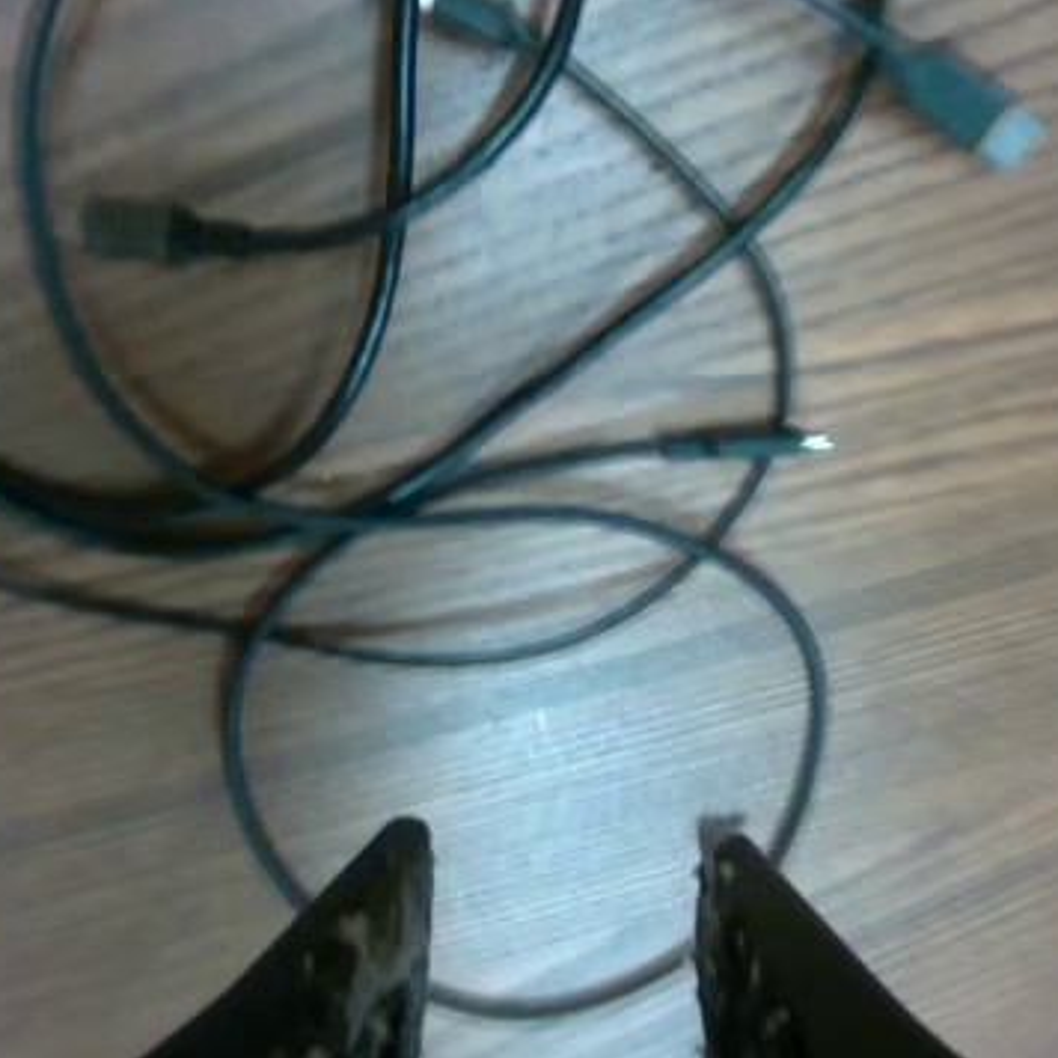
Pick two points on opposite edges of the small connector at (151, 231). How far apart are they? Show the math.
True size ≈ 2.4 cm
Endpoints: (82, 223), (197, 237)
Apparent size = √((197 - 82)² + (237 - 223)²) = 116 px
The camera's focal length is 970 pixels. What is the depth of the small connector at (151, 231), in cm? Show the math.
Distance = focal length × true size / apparent size = 970 × 2.4 / 116 = 20.1 cm
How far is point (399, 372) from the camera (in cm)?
22.5
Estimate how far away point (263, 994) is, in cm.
6.1
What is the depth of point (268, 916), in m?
0.269
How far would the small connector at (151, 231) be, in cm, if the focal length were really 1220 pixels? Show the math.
Distance = focal length × true size / apparent size = 1220 × 2.4 / 116 = 25.2 cm
